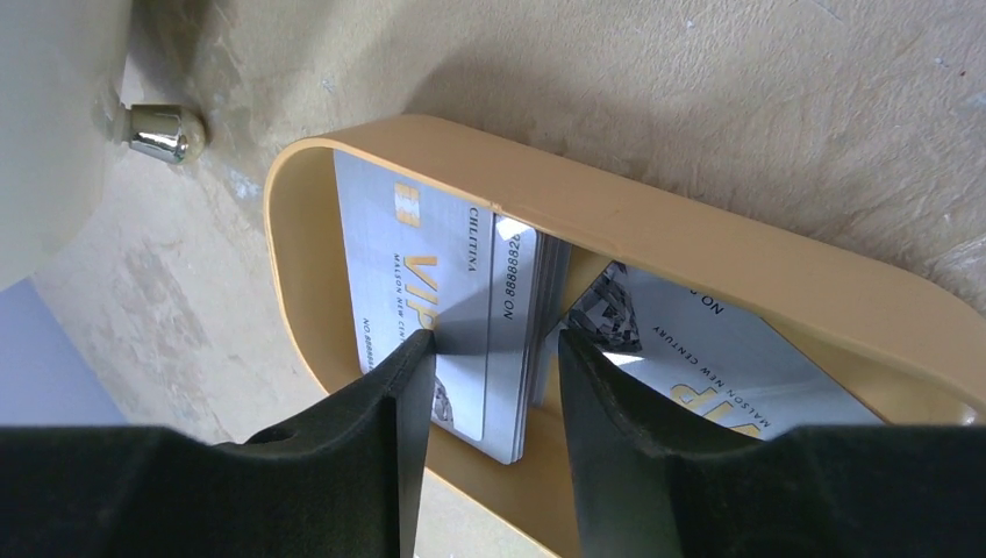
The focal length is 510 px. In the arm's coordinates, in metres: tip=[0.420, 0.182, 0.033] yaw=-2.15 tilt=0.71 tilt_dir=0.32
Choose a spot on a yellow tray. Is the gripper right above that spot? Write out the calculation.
Yellow tray: pixel (885, 330)
Where the gripper would land: (497, 338)
Error right in the image ≈ 0.084 m
Error up in the image ≈ 0.041 m
Image right, in the arm's axes = (cos(yaw), sin(yaw)) = (cos(-2.15), sin(-2.15)) = (-0.547, -0.837)
Image up, in the arm's axes = (-sin(yaw), cos(yaw)) = (0.837, -0.547)
Move = error right · image right + error up · image up = 0.084 · (-0.547, -0.837) + 0.041 · (0.837, -0.547) = (-0.012, -0.093) m
Goal = tip + move = (0.420, 0.182) + (-0.012, -0.093) = (0.408, 0.089) m
Length of the move = √((-0.012)² + (-0.093)²) = 0.094 m
Lined up (within 0.02 m)? 0.094 ≥ 0.02, so no
